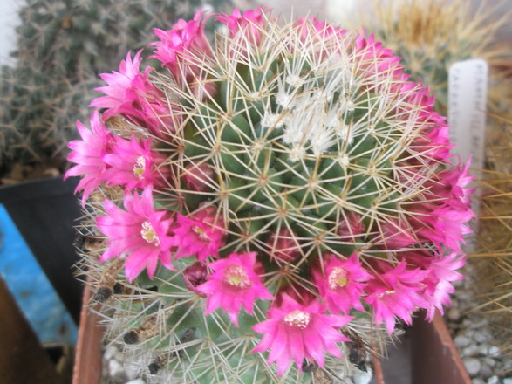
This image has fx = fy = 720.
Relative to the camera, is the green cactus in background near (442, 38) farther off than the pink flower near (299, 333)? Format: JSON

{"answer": true}

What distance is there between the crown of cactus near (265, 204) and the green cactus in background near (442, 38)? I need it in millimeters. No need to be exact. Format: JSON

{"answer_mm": 127}

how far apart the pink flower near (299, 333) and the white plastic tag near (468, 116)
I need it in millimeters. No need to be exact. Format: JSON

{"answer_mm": 114}

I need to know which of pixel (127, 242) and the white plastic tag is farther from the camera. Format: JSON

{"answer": "white plastic tag"}

